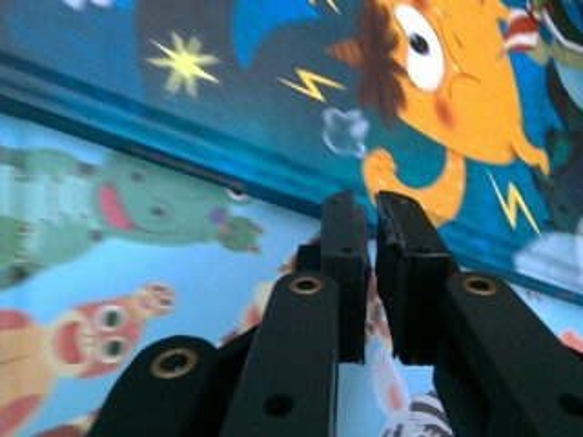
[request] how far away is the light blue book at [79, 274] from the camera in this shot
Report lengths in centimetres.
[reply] 9.3 centimetres.
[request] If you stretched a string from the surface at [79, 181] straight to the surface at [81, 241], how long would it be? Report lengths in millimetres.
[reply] approx 15 millimetres
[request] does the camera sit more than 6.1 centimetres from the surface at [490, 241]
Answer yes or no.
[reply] Yes.
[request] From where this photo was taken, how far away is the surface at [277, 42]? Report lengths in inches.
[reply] About 4.7 inches from the camera.
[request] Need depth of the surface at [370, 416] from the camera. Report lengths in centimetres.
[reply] Estimated at 10.4 centimetres.
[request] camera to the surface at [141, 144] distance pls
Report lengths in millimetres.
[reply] 99 millimetres, roughly.
